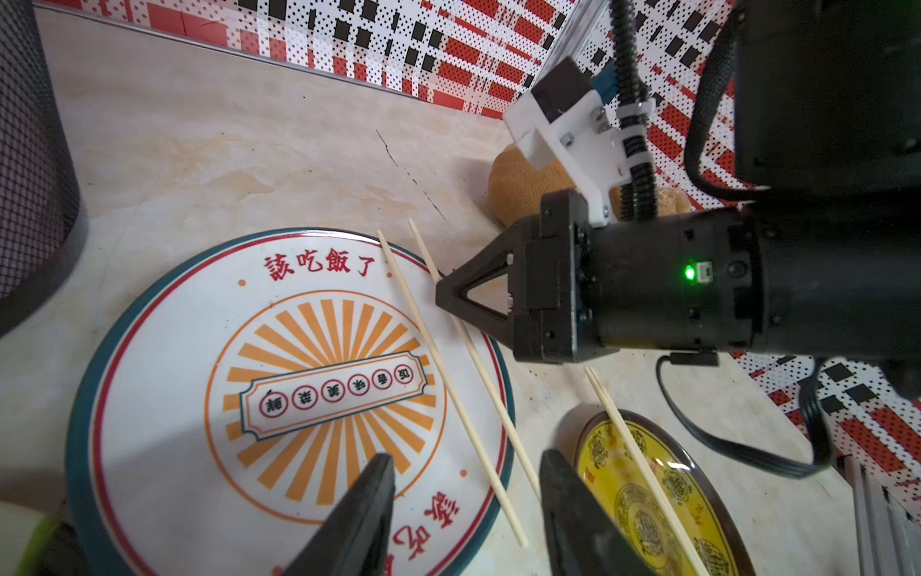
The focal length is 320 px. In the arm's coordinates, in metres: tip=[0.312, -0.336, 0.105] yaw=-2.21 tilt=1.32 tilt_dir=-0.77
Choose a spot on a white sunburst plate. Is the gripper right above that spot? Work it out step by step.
White sunburst plate: pixel (260, 375)
Going straight down, the gripper lands at: (382, 536)
Offset right in the image ~ -0.076 m
Offset up in the image ~ 0.058 m
Image right, in the arm's axes = (cos(yaw), sin(yaw)) = (cos(-2.21), sin(-2.21)) = (-0.597, -0.803)
Image up, in the arm's axes = (-sin(yaw), cos(yaw)) = (0.803, -0.597)
Move = offset right * image right + offset up * image up = -0.076 * (-0.597, -0.803) + 0.058 * (0.803, -0.597) = (0.092, 0.026) m
Target = tip + move = (0.312, -0.336) + (0.092, 0.026) = (0.404, -0.310) m
Distance to move = sqrt(0.092**2 + 0.026**2) = 0.096 m
Lined up (within 0.02 m)? 0.096 >= 0.02, so no
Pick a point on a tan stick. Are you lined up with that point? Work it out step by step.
Tan stick: pixel (388, 253)
Going straight down, the gripper lands at: (382, 536)
Offset right in the image ~ -0.030 m
Offset up in the image ~ 0.156 m
Image right, in the arm's axes = (cos(yaw), sin(yaw)) = (cos(-2.21), sin(-2.21)) = (-0.597, -0.803)
Image up, in the arm's axes = (-sin(yaw), cos(yaw)) = (0.803, -0.597)
Move = offset right * image right + offset up * image up = -0.030 * (-0.597, -0.803) + 0.156 * (0.803, -0.597) = (0.143, -0.069) m
Target = tip + move = (0.312, -0.336) + (0.143, -0.069) = (0.455, -0.405) m
Distance to move = sqrt(0.143**2 + (-0.069)**2) = 0.159 m
Lined up (within 0.02 m)? 0.159 >= 0.02, so no
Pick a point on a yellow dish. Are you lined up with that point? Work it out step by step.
Yellow dish: pixel (606, 466)
Going straight down, the gripper lands at: (382, 536)
Offset right in the image ~ 0.158 m
Offset up in the image ~ 0.051 m
Image right, in the arm's axes = (cos(yaw), sin(yaw)) = (cos(-2.21), sin(-2.21)) = (-0.597, -0.803)
Image up, in the arm's axes = (-sin(yaw), cos(yaw)) = (0.803, -0.597)
Move = offset right * image right + offset up * image up = 0.158 * (-0.597, -0.803) + 0.051 * (0.803, -0.597) = (-0.053, -0.157) m
Target = tip + move = (0.312, -0.336) + (-0.053, -0.157) = (0.259, -0.493) m
Distance to move = sqrt((-0.053)**2 + (-0.157)**2) = 0.166 m
Lined up (within 0.02 m)? 0.166 >= 0.02, so no
